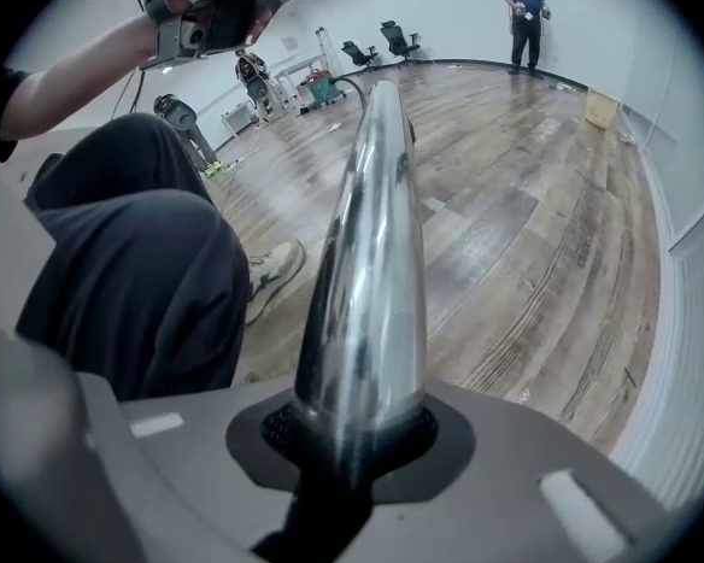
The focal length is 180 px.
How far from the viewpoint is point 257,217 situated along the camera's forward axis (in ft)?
2.572

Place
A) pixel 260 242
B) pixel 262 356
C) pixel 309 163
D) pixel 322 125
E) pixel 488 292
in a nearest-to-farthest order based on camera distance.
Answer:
pixel 488 292 → pixel 262 356 → pixel 260 242 → pixel 309 163 → pixel 322 125

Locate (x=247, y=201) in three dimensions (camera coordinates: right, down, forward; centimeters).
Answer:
(-60.0, -45.7, 92.7)

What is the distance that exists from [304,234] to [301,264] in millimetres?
134

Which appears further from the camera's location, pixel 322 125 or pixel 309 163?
pixel 322 125

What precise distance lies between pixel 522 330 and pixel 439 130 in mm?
911

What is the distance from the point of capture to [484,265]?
1.152 ft

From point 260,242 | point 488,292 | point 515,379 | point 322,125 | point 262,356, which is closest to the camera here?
point 515,379

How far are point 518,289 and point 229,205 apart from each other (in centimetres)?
145.7

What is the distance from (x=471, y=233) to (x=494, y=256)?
0.267 ft

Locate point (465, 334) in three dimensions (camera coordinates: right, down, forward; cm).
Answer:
(21.5, 10.0, 30.6)

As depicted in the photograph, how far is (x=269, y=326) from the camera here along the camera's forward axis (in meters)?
0.466

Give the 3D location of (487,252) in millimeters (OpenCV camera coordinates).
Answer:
(311, -67, 361)

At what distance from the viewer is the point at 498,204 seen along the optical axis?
0.405 metres

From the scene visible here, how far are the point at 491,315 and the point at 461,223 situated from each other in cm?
24.4

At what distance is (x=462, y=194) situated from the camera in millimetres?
459

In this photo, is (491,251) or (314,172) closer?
(491,251)

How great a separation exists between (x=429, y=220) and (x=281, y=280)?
0.438 metres

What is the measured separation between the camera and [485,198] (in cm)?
42.8

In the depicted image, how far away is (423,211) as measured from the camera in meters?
0.475

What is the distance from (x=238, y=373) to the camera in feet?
1.419

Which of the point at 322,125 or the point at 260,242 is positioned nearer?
the point at 260,242

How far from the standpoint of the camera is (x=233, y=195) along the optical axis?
1.098 meters
